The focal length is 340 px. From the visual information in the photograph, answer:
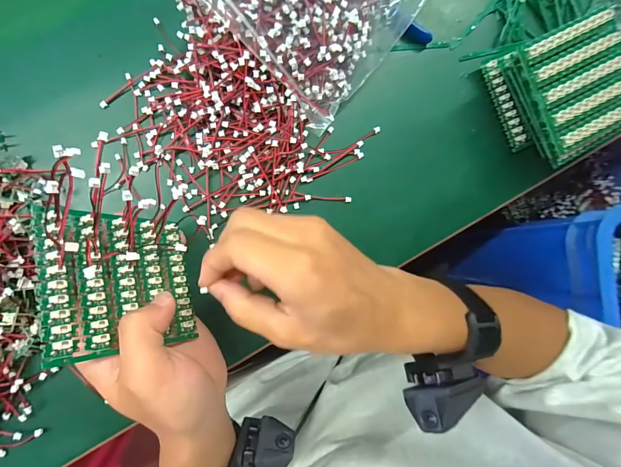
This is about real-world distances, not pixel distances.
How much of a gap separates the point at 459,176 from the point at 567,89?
0.09 metres

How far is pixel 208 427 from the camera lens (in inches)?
7.95

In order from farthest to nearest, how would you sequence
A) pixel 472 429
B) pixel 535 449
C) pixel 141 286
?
1. pixel 472 429
2. pixel 535 449
3. pixel 141 286

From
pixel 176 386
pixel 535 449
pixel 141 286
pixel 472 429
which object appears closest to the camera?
pixel 176 386

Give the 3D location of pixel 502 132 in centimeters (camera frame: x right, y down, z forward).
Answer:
(16.8, -8.8, 31.6)

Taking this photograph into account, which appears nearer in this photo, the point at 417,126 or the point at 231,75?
the point at 231,75

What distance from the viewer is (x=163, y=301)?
0.19 m

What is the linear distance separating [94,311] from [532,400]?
12.29 inches

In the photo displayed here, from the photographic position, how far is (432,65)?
31.4 centimetres

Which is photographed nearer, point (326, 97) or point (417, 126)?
point (326, 97)

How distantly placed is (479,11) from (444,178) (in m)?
0.15

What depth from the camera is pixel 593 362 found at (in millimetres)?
261

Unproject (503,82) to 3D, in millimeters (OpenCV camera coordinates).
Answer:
(162, -127, 304)

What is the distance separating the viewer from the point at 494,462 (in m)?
0.27

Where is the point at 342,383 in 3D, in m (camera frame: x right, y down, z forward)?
(0.032, 0.157, 0.356)

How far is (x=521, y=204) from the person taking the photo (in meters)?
0.72

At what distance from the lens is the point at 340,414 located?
349 mm

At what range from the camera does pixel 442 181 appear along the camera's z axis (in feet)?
1.04

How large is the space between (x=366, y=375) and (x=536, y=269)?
0.29m

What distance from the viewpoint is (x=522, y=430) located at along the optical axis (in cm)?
25.5

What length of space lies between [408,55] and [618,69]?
6.18 inches

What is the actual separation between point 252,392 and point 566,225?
1.410ft

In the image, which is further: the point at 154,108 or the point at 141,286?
the point at 154,108
